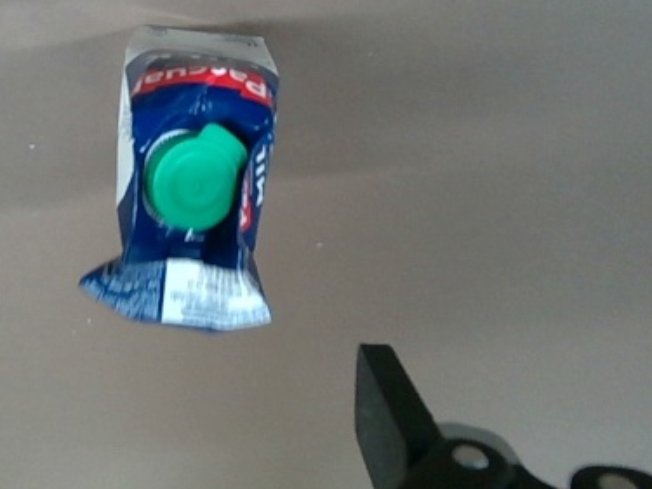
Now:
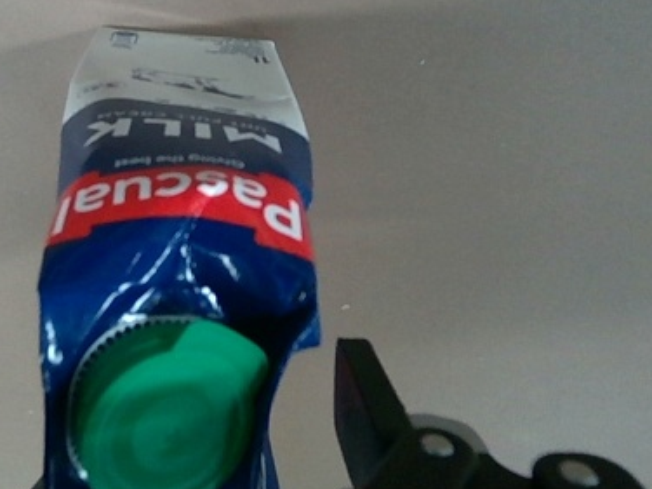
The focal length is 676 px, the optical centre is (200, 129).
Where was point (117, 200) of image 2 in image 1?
[168, 77]
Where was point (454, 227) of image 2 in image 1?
[401, 182]
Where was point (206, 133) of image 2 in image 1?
[215, 59]
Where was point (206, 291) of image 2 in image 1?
[214, 116]
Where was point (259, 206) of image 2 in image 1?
[243, 81]
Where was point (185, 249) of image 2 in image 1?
[204, 98]
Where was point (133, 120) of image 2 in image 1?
[172, 54]
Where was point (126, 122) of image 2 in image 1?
[168, 54]
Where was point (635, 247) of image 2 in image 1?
[540, 201]
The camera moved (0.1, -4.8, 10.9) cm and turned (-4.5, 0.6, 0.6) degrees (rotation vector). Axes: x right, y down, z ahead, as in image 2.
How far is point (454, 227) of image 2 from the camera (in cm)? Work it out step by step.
In image 1: (401, 182)
Lens distortion: small
Without the rotation = (401, 182) rotated by (4.5, -0.6, -0.6) degrees = (393, 127)
Disparity in y = 127 - 227 = -100 px
Pixels from centre = 127 - 129 = -2 px
Depth = (focal length * move down - pixels from centre * move ahead) / disparity = (676 * (-4.8) - (-2) * 10.9) / (-100) = (-3244.8 - (-21.8)) / (-100) = -3223 / (-100) = 32.2 cm
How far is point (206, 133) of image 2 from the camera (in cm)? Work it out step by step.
In image 1: (215, 59)
Lens distortion: small
Without the rotation = (215, 59) rotated by (4.5, -0.6, -0.6) degrees = (207, 5)
Disparity in y = 5 - 133 = -128 px
Pixels from centre = 5 - 129 = -124 px
Depth = (focal length * move down - pixels from centre * move ahead) / disparity = (676 * (-4.8) - (-124) * 10.9) / (-128) = (-3244.8 - (-1351.6)) / (-128) = -1893.2 / (-128) = 14.8 cm
